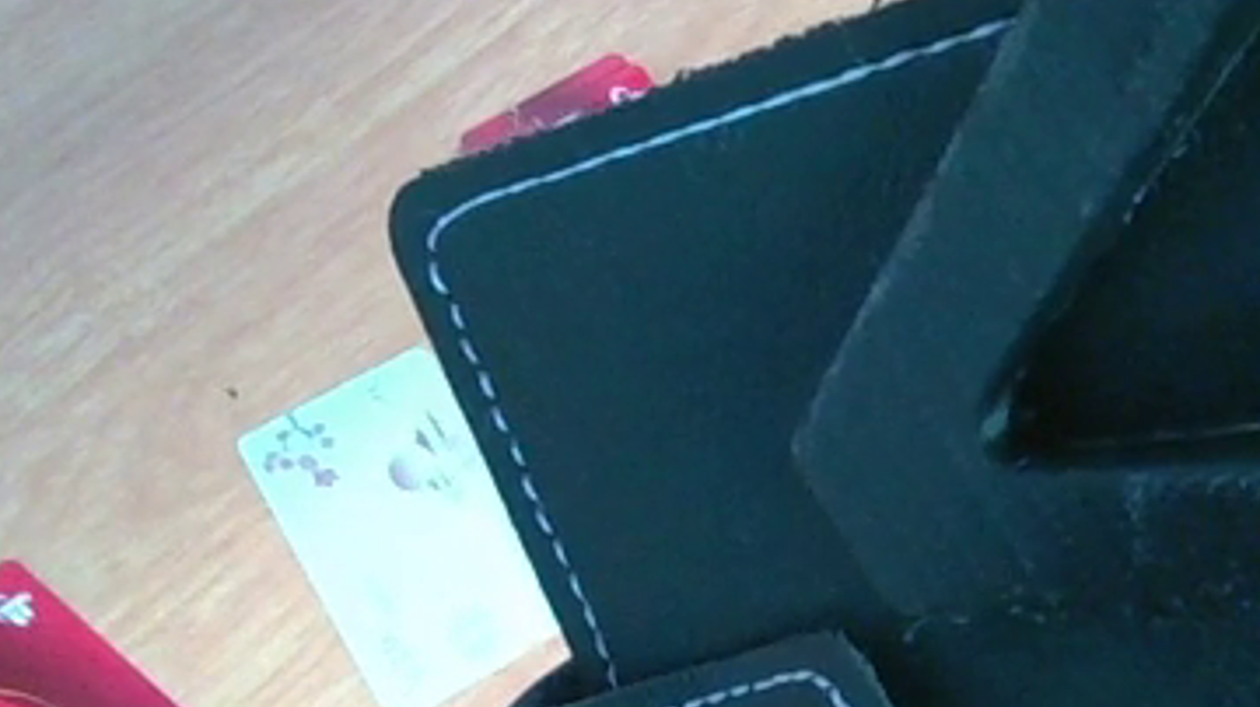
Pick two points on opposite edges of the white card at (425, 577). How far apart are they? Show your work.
Actual size ≈ 8.6 cm
Opposite edges: (330, 393), (479, 681)
Apparent size = √((479 − 330)² + (681 − 393)²) = 324 px
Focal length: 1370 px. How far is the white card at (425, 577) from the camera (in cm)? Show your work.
Depth = focal length × actual size / apparent size = 1370 × 8.6 / 324 = 36.4 cm
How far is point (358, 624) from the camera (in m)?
0.348
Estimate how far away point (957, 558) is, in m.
0.082
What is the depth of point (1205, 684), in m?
0.082
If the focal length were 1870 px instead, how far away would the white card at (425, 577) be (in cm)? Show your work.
Depth = focal length × actual size / apparent size = 1870 × 8.6 / 324 = 49.6 cm
